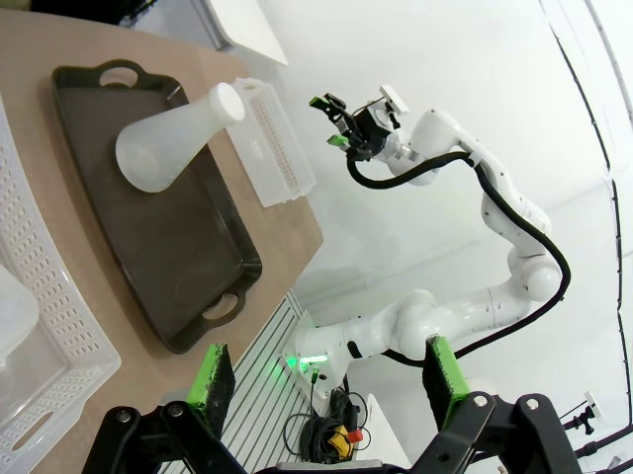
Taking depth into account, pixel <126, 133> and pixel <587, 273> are 2.11 metres apart.
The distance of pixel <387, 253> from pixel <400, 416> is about 1.05 metres.
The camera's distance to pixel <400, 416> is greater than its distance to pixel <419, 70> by 0.56 metres.
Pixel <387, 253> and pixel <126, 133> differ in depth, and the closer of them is pixel <126, 133>.
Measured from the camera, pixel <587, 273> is 1.57 metres away.
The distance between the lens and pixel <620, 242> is 1.48 metres.
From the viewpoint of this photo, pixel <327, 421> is 0.96 metres away.
